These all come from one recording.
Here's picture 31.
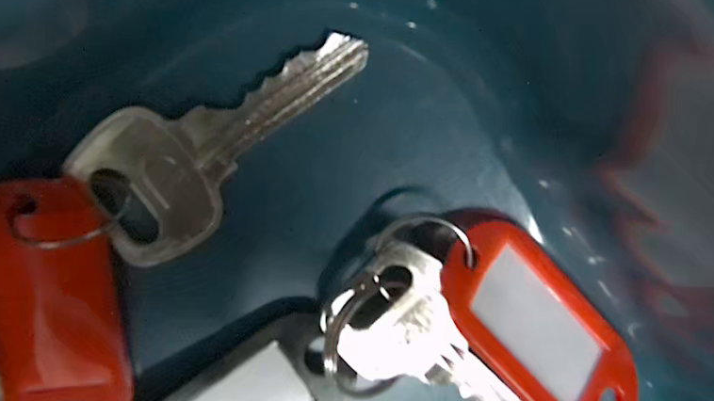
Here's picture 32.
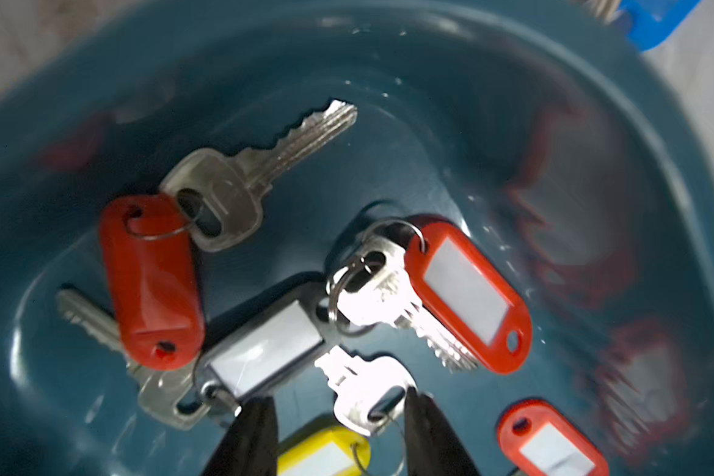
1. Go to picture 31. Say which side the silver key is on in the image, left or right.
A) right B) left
B) left
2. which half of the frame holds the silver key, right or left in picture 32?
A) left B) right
A) left
